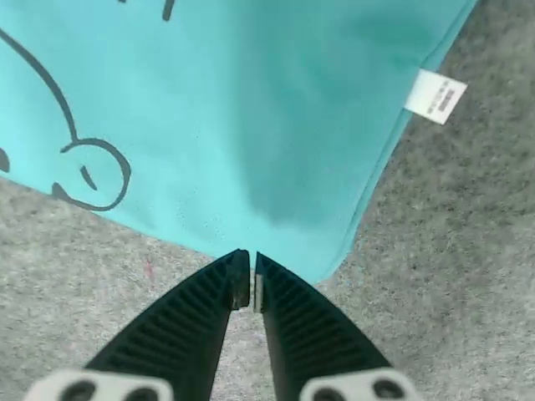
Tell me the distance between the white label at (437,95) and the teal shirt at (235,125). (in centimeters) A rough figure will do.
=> Approximately 8 cm.
